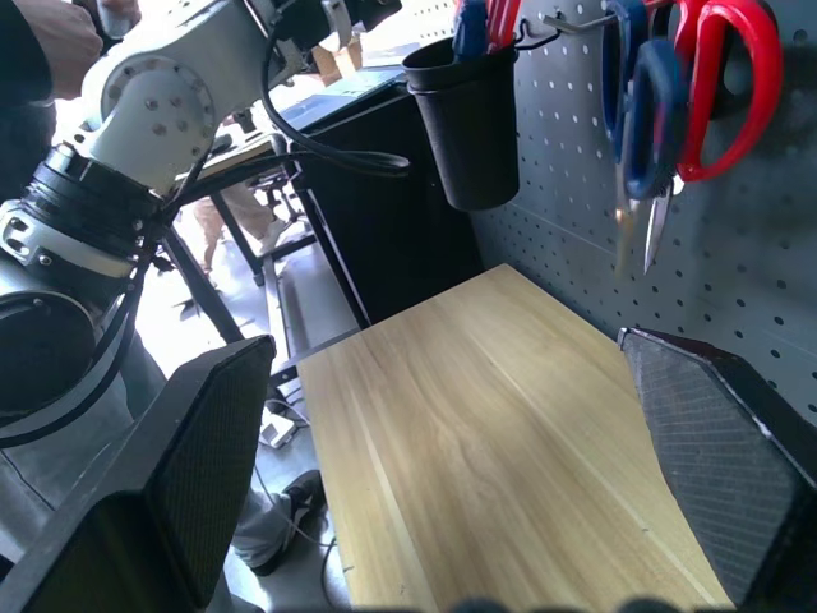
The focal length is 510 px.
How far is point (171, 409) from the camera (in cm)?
7.1
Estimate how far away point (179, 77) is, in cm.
24.2
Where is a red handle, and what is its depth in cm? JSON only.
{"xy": [698, 47], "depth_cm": 20.0}
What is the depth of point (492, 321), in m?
0.561
